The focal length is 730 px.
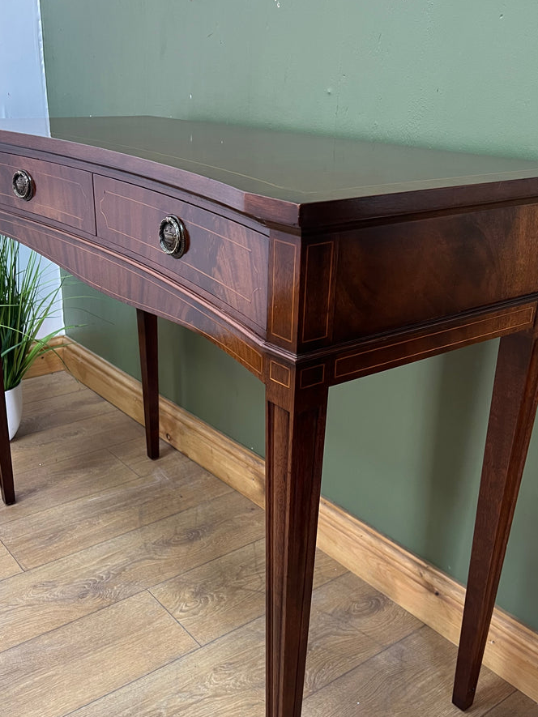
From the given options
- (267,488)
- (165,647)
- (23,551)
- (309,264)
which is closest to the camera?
(309,264)

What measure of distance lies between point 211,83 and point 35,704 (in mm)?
1192

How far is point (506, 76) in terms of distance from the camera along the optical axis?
1.02 meters

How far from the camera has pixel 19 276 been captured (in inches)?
87.5

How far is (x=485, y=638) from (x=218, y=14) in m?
1.22

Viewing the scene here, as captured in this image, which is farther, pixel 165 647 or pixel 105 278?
pixel 165 647

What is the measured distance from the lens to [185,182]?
769mm

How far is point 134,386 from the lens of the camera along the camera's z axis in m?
2.02

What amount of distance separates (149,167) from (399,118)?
0.50 metres

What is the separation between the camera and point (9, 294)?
6.03 ft

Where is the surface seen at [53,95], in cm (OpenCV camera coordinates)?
(-61, -74, 208)

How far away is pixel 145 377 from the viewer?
1735 mm

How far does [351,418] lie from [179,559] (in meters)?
0.46

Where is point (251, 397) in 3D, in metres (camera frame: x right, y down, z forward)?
(-0.04, 0.09, 1.60)

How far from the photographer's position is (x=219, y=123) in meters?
1.46

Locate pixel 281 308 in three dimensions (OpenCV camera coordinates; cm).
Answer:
(1, -5, 69)

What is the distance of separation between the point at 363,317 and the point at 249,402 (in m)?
0.91

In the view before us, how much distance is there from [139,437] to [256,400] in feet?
1.66

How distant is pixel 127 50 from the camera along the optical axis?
1.73 meters

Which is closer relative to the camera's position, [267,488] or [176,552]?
[267,488]

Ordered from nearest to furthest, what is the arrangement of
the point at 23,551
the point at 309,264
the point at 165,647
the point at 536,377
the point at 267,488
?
the point at 309,264
the point at 267,488
the point at 536,377
the point at 165,647
the point at 23,551

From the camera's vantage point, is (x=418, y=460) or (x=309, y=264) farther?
(x=418, y=460)

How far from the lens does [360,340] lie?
0.73 metres
